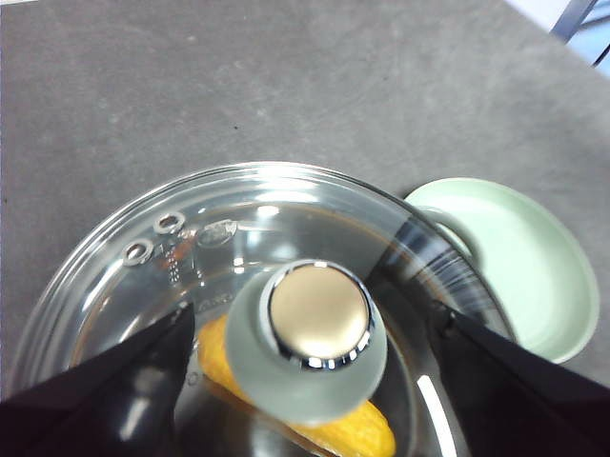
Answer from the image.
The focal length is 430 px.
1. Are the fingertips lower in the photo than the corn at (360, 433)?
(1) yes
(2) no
(2) no
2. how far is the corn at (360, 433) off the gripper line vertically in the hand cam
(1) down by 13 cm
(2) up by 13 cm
(1) down by 13 cm
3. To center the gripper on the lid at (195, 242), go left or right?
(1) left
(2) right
(1) left
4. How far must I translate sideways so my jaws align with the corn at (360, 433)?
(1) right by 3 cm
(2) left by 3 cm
(1) right by 3 cm
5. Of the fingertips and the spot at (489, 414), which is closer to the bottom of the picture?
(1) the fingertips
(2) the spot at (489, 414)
(2) the spot at (489, 414)
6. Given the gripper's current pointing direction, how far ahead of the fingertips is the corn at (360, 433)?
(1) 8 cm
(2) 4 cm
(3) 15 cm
(1) 8 cm
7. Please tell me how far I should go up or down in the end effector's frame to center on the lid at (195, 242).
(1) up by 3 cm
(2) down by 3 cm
(2) down by 3 cm
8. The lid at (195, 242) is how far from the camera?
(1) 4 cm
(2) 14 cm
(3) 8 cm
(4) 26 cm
(4) 26 cm
